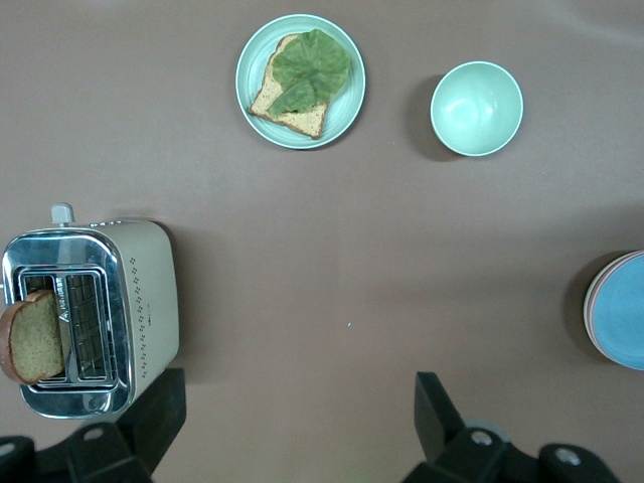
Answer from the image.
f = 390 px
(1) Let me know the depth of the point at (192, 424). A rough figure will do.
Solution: About 27 in from the camera.
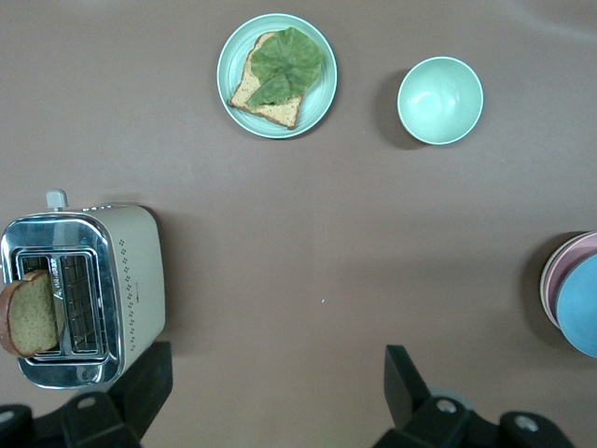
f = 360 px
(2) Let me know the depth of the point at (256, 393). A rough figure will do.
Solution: About 27 in from the camera.
